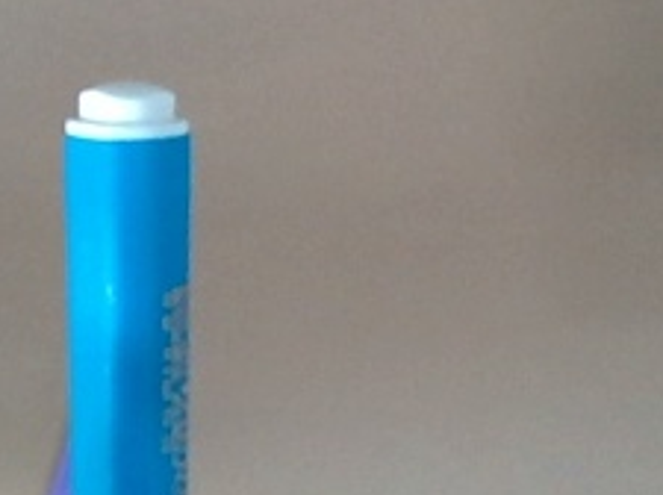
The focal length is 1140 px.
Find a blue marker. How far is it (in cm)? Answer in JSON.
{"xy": [125, 139], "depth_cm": 13.7}
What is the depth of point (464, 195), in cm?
34.6
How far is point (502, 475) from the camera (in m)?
0.399
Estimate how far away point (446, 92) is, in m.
0.330
